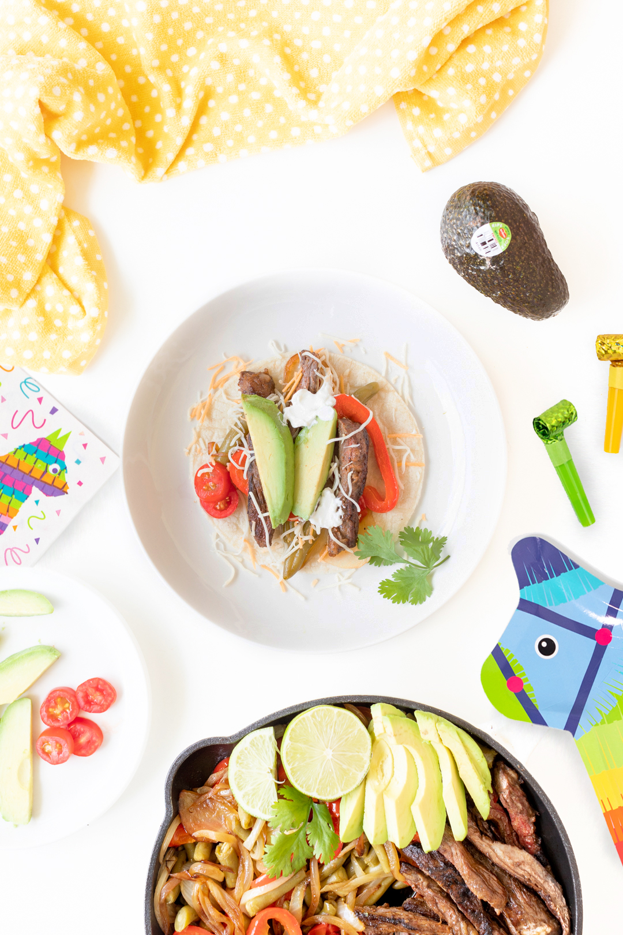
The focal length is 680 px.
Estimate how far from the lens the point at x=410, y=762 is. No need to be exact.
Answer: That's 39 cm.
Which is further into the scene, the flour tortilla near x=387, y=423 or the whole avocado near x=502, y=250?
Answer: The flour tortilla is more distant.
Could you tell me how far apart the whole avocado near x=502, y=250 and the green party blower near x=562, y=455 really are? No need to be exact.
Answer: About 14 cm, straight-line.
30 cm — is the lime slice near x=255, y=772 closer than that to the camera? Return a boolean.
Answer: False
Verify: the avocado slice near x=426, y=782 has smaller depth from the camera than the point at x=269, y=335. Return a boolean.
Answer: True
